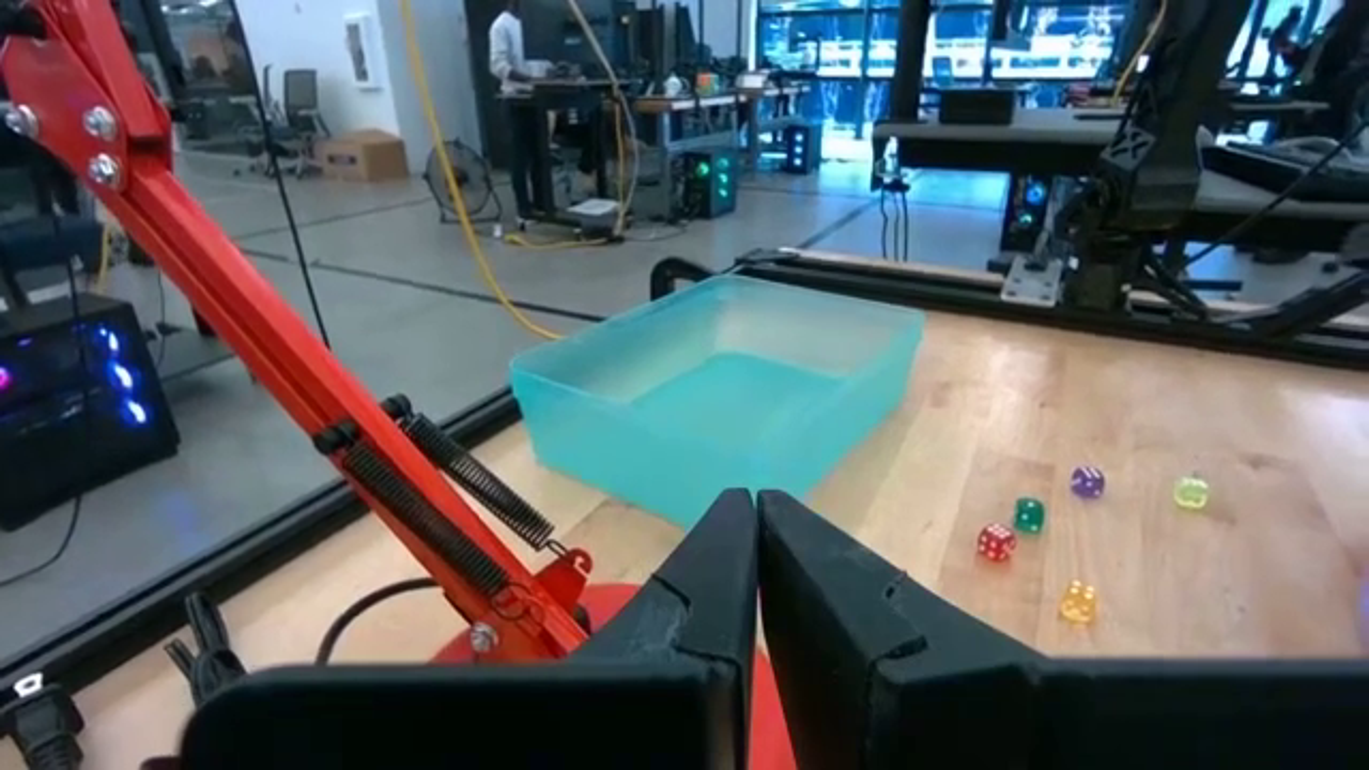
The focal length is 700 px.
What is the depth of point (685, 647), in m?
0.060
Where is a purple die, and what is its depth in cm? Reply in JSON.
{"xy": [1085, 482], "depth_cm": 40.8}
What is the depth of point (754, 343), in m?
0.598
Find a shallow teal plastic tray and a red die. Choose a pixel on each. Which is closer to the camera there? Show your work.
Shallow teal plastic tray: pixel (719, 392), depth ≈ 54.1 cm
Red die: pixel (995, 535), depth ≈ 35.8 cm
Compare the depths: 35.8 < 54.1
Closer: red die
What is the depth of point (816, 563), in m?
0.079
